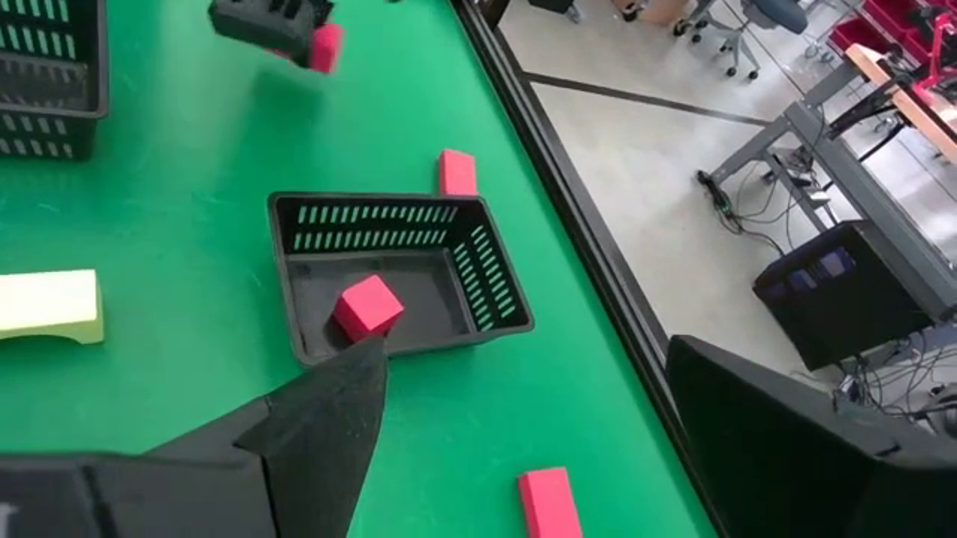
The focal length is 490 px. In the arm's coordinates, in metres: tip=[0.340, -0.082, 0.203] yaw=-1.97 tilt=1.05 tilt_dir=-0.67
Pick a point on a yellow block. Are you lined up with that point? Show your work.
Yellow block: pixel (51, 305)
Where the gripper would land if it went straight down: (343, 511)
Offset right in the image ≈ -0.152 m
Offset up in the image ≈ 0.068 m
Image right, in the arm's axes = (cos(yaw), sin(yaw)) = (cos(-1.97), sin(-1.97)) = (-0.389, -0.921)
Image up, in the arm's axes = (-sin(yaw), cos(yaw)) = (0.921, -0.389)
Move = offset right · image right + offset up · image up = -0.152 · (-0.389, -0.921) + 0.068 · (0.921, -0.389) = (0.122, 0.114) m
New position = tip + move = (0.340, -0.082) + (0.122, 0.114) = (0.462, 0.032) m
Distance to move = √(0.122² + 0.114²) = 0.167 m
Lined up (within 0.02 m)? 0.167 ≥ 0.02, so no
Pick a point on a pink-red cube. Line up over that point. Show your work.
Pink-red cube: pixel (367, 313)
Where the gripper would land if it went straight down: (343, 511)
Offset right in the image ≈ -0.010 m (measured parallel to the ground, though from here the point appears right of the landing spot)
Offset up in the image ≈ 0.102 m
Image right, in the arm's axes = (cos(yaw), sin(yaw)) = (cos(-1.97), sin(-1.97)) = (-0.389, -0.921)
Image up, in the arm's axes = (-sin(yaw), cos(yaw)) = (0.921, -0.389)
Move = offset right · image right + offset up · image up = -0.010 · (-0.389, -0.921) + 0.102 · (0.921, -0.389) = (0.098, -0.030) m
New position = tip + move = (0.340, -0.082) + (0.098, -0.030) = (0.438, -0.112) m
Distance to move = √(0.098² + (-0.030)²) = 0.102 m
Already lined up (within 0.02 m)? 0.102 ≥ 0.02, so no
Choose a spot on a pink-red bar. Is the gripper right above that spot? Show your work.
Pink-red bar: pixel (549, 510)
Where the gripper would land if it went straight down: (343, 511)
Offset right in the image ≈ 0.121 m
Offset up in the image ≈ 0.007 m
Image right, in the arm's axes = (cos(yaw), sin(yaw)) = (cos(-1.97), sin(-1.97)) = (-0.389, -0.921)
Image up, in the arm's axes = (-sin(yaw), cos(yaw)) = (0.921, -0.389)
Move = offset right · image right + offset up · image up = 0.121 · (-0.389, -0.921) + 0.007 · (0.921, -0.389) = (-0.041, -0.114) m
New position = tip + move = (0.340, -0.082) + (-0.041, -0.114) = (0.299, -0.196) m
Distance to move = √((-0.041)² + (-0.114)²) = 0.121 m
Lined up (within 0.02 m)? 0.121 ≥ 0.02, so no
